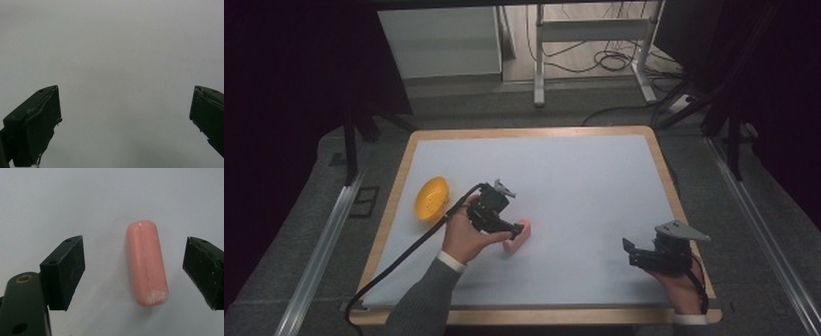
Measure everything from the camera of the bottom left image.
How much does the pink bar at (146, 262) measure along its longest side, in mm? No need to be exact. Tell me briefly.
Along its longest axis, the pink bar at (146, 262) measures 74 mm.
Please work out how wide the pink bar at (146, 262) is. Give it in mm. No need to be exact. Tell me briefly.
The pink bar at (146, 262) is roughly 31 mm across.
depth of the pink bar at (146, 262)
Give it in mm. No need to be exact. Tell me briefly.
Relative to the camera, the pink bar at (146, 262) sits at a depth of 134 mm.
